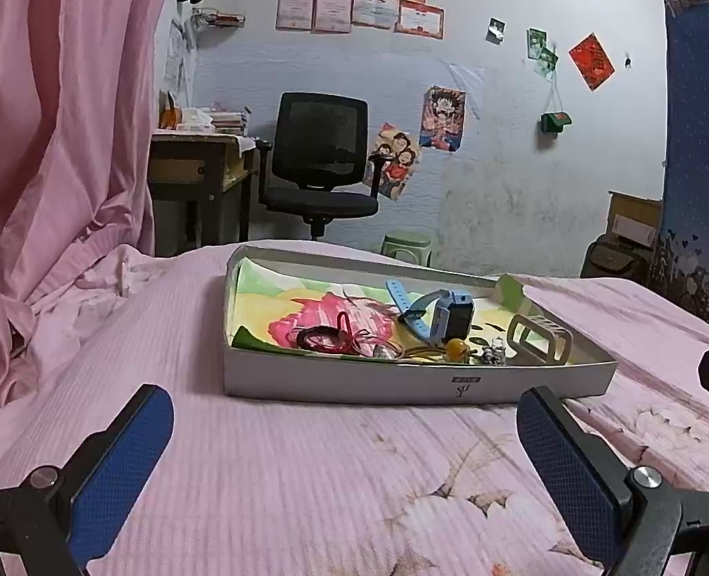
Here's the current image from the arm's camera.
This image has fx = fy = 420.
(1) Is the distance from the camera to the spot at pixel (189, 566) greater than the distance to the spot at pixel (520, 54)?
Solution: no
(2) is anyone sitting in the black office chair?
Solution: no, it's empty
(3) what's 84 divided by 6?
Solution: 14
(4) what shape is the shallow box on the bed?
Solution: it's a long rectangle with low sides.
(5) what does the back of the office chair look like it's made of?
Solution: black mesh
